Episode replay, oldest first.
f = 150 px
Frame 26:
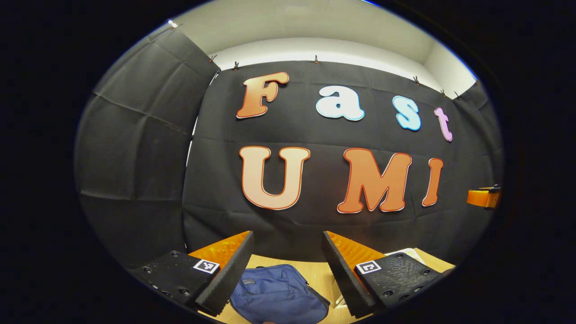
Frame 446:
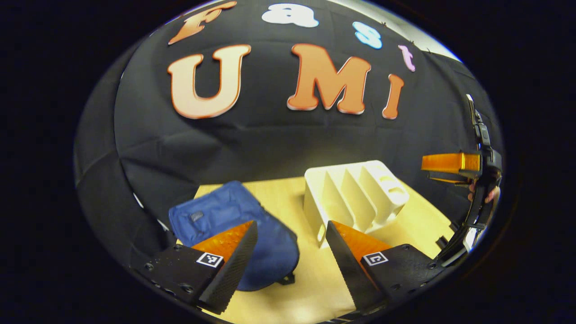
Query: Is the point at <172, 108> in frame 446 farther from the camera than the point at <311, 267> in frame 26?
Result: Nope
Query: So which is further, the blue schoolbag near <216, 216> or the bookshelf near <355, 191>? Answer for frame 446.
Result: bookshelf
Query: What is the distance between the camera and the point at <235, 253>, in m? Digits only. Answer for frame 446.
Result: 0.079
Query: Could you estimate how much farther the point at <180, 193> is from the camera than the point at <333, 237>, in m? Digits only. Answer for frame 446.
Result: 0.464
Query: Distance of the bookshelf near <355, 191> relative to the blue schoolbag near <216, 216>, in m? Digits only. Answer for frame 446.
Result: 0.495
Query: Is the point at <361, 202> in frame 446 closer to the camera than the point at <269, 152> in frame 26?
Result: Yep
